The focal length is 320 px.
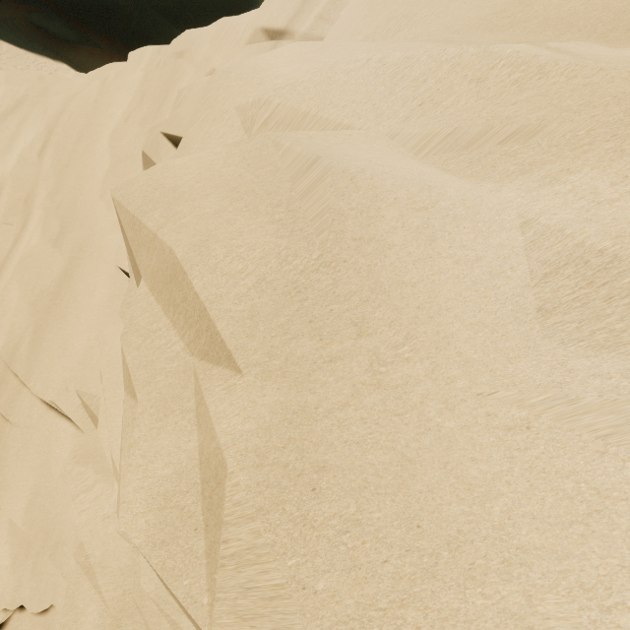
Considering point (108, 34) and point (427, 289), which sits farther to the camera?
point (108, 34)

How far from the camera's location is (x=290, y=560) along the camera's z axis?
1016 millimetres

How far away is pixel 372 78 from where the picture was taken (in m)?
2.34

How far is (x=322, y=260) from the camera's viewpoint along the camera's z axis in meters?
1.43

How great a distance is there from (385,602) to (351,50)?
4081mm

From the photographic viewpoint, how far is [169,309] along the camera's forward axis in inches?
78.4

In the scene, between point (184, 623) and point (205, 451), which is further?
point (184, 623)

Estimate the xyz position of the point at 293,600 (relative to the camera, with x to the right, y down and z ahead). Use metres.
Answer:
(-0.07, 0.89, 0.98)

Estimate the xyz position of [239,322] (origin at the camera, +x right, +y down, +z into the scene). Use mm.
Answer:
(-357, 35, 1494)

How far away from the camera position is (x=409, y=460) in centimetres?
104

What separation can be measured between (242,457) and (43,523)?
7.44 meters

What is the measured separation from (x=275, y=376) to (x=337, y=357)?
280 millimetres

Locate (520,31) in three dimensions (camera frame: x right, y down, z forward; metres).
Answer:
(1.77, -2.44, 2.71)

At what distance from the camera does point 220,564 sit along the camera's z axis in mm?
1193

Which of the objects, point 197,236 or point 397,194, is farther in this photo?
point 197,236

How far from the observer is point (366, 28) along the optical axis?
13.6ft

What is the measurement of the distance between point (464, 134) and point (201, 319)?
182 centimetres

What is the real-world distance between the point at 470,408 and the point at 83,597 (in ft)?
17.4

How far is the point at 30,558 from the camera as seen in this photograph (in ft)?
20.5

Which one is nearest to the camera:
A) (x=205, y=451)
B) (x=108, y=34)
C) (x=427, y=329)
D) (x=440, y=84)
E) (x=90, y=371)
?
(x=427, y=329)

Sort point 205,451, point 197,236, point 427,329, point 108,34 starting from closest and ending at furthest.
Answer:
point 427,329 < point 205,451 < point 197,236 < point 108,34

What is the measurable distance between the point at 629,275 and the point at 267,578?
1.59 metres

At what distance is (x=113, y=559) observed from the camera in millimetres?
3570
